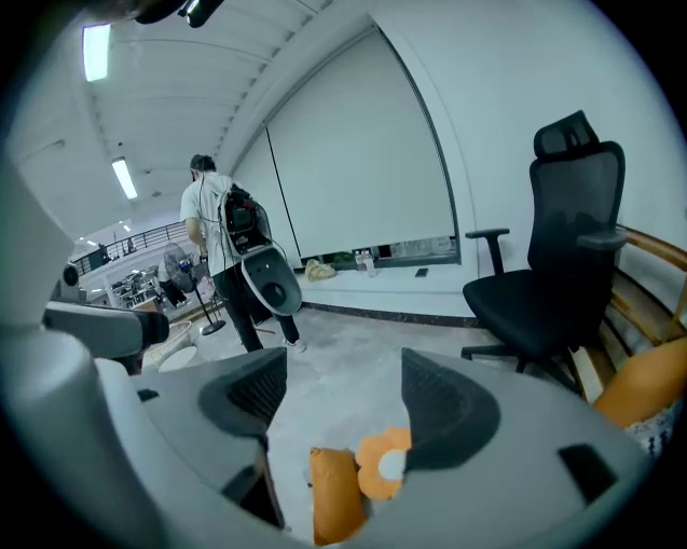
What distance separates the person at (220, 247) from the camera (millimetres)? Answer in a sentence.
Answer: Seen from the camera, the person at (220, 247) lies at a depth of 824 millimetres.
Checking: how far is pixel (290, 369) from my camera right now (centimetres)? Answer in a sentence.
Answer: The z-distance from the camera to pixel (290, 369) is 102.6 centimetres.
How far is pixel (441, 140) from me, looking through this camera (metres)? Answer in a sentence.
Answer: The camera is separated from pixel (441, 140) by 0.661 metres.
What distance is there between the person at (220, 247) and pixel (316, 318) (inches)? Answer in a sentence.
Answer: distance from the person at (220, 247) to pixel (316, 318) is roughly 45.1 inches
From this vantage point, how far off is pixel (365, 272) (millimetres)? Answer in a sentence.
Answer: The range from the camera to pixel (365, 272) is 1516 millimetres.
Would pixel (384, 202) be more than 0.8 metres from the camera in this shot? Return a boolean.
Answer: true
